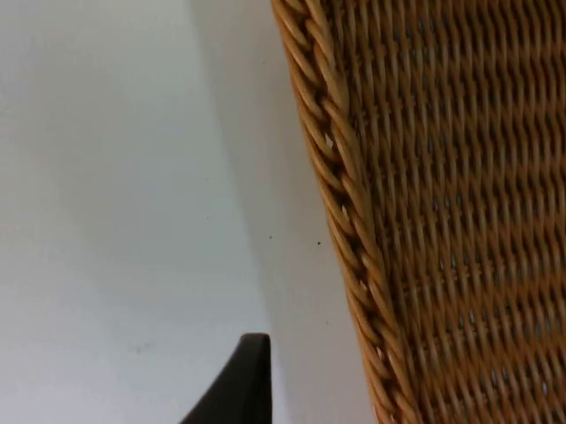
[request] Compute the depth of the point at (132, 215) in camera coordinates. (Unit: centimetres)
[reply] Measured from the camera, the point at (132, 215) is 23.1 centimetres away.
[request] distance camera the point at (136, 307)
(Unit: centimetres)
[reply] From the lens, the point at (136, 307) is about 23.1 centimetres away.
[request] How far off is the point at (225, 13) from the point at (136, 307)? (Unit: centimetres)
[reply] The vector from the point at (136, 307) to the point at (225, 13) has a length of 13.2 centimetres.
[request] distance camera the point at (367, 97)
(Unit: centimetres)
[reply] From the viewpoint of this photo, the point at (367, 97) is 22.7 centimetres away.
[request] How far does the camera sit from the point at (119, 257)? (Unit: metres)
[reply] Along the camera's viewing axis, the point at (119, 257) is 0.230 metres out.
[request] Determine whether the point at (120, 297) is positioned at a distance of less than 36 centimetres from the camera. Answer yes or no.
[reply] Yes.
